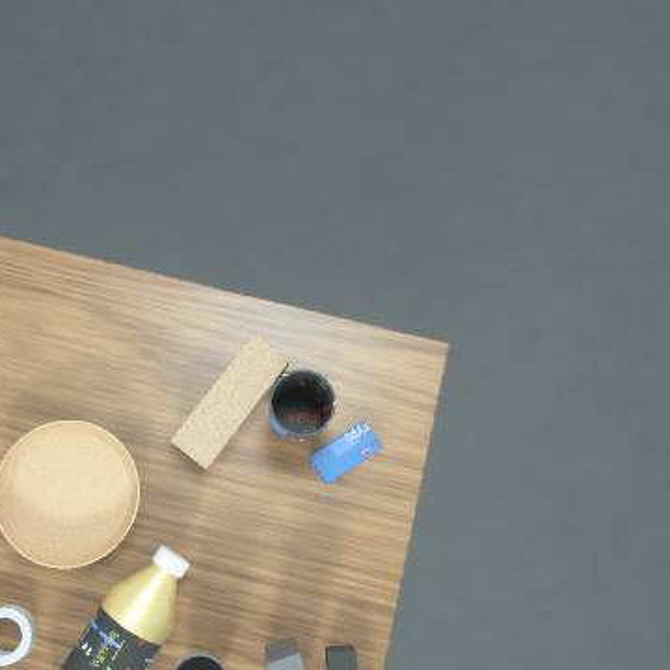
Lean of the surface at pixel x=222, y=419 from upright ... 90°
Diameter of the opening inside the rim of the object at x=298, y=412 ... 5.1 centimetres
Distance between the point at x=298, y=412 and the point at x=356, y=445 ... 6.2 centimetres
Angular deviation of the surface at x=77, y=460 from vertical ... 90°
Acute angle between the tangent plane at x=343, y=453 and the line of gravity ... 90°
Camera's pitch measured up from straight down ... 12°
